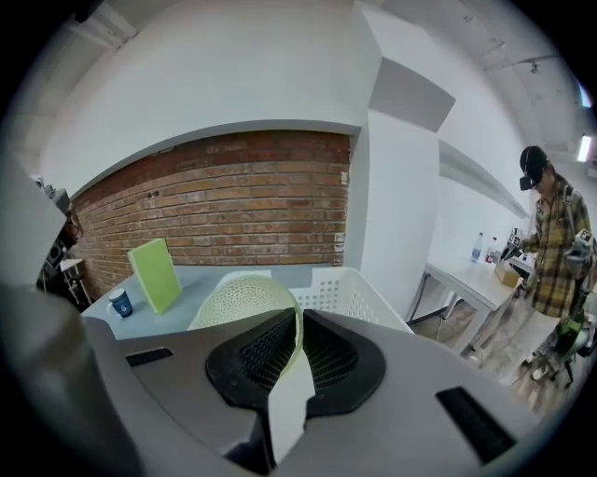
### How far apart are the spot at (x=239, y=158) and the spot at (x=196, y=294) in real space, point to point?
63.8 centimetres

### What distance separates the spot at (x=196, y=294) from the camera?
47.8 centimetres

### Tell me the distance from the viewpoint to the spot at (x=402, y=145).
44.2 centimetres

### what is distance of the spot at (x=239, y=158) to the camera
59.3 centimetres

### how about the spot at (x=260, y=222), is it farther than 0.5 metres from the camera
yep

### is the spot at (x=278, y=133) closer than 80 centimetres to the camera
yep

